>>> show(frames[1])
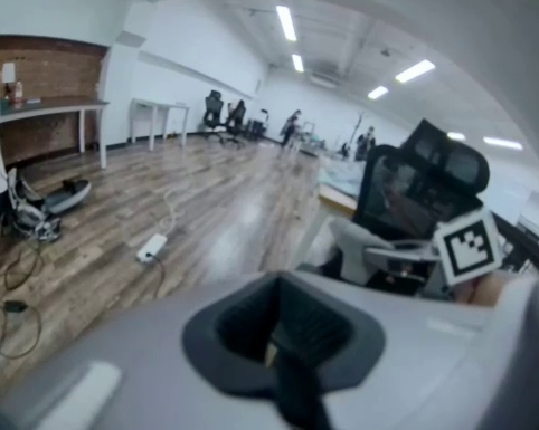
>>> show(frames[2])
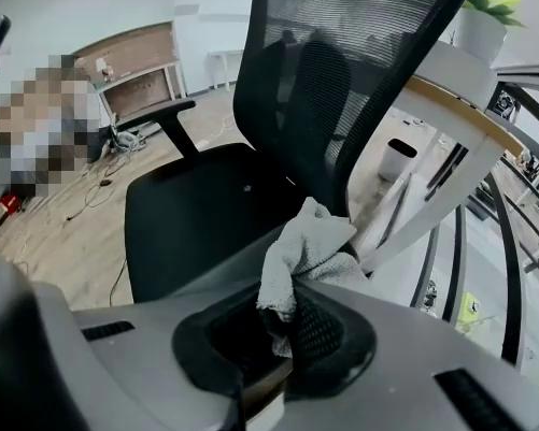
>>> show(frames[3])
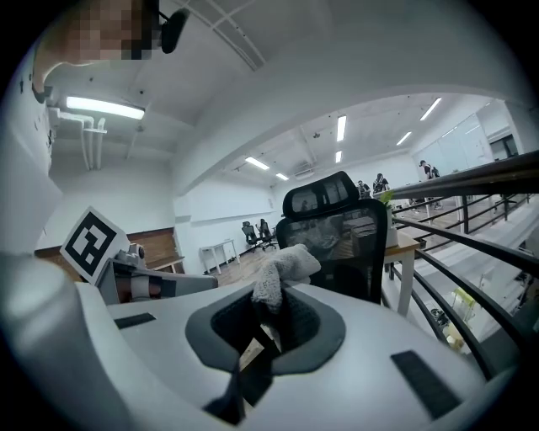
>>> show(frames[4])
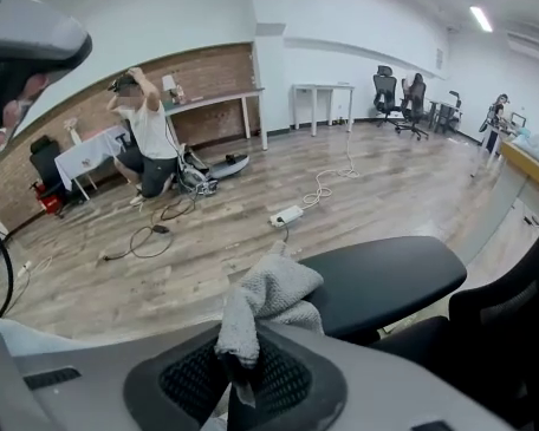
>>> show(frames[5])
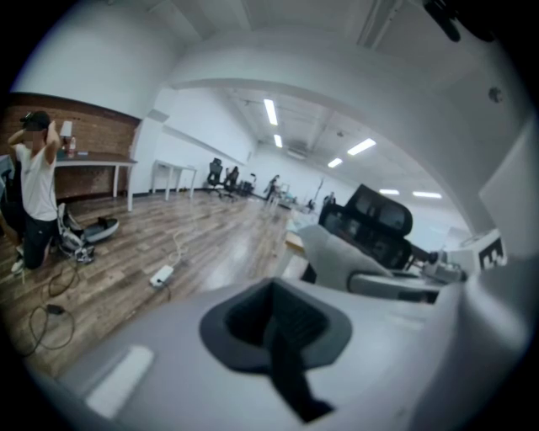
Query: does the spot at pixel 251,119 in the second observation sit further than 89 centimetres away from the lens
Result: No.
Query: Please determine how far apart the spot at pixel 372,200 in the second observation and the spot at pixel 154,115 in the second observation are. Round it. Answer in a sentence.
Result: As the crow flies, the spot at pixel 372,200 in the second observation to the spot at pixel 154,115 in the second observation is 118 centimetres.
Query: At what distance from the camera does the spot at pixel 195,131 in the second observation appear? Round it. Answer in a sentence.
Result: Seen from the camera, the spot at pixel 195,131 in the second observation lies at a depth of 154 centimetres.
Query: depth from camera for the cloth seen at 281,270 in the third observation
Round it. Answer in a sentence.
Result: The cloth seen at 281,270 in the third observation is at a depth of 10 centimetres.
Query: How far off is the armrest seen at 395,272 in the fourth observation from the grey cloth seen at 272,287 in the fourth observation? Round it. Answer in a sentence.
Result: The vector from the grey cloth seen at 272,287 in the fourth observation to the armrest seen at 395,272 in the fourth observation has a length of 13 centimetres.
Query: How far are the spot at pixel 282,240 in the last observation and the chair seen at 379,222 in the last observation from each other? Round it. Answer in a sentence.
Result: From the spot at pixel 282,240 in the last observation to the chair seen at 379,222 in the last observation it is 209 centimetres.
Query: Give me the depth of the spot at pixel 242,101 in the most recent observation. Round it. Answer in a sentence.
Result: The spot at pixel 242,101 in the most recent observation is at a depth of 291 centimetres.
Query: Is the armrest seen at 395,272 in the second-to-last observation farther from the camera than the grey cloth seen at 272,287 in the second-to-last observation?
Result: Yes.
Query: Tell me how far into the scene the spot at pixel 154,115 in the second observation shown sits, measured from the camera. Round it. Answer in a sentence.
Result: As far as I can tell, the spot at pixel 154,115 in the second observation shown is 36 centimetres from the camera.
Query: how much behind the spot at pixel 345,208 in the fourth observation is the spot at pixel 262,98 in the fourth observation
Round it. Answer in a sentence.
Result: Taking the spot at pixel 345,208 in the fourth observation as the reference, the spot at pixel 262,98 in the fourth observation is farther away by 63 centimetres.
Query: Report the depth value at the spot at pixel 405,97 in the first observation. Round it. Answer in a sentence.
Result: The depth of the spot at pixel 405,97 in the first observation is 369 centimetres.
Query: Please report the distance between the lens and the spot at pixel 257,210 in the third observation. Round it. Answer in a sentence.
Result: The estimated depth of the spot at pixel 257,210 in the third observation from the camera is 574 centimetres.
